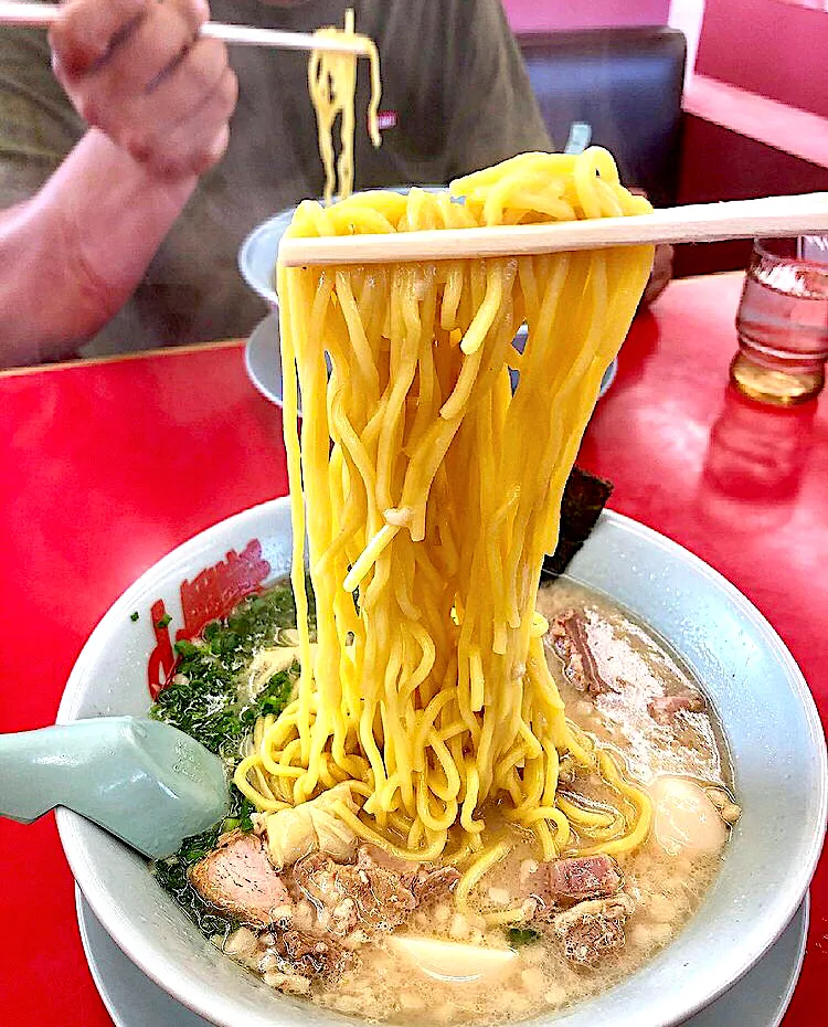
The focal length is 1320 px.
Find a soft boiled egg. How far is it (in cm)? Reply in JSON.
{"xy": [450, 957], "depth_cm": 33.5}
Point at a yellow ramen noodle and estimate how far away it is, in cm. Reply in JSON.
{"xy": [446, 518], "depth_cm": 34.8}
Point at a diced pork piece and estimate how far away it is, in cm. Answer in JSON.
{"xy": [354, 895], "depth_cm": 35.1}
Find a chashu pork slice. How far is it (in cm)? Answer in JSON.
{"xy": [242, 880], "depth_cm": 34.8}
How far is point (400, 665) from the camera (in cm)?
35.5
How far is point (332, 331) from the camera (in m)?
0.322
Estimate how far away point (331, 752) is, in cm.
38.0
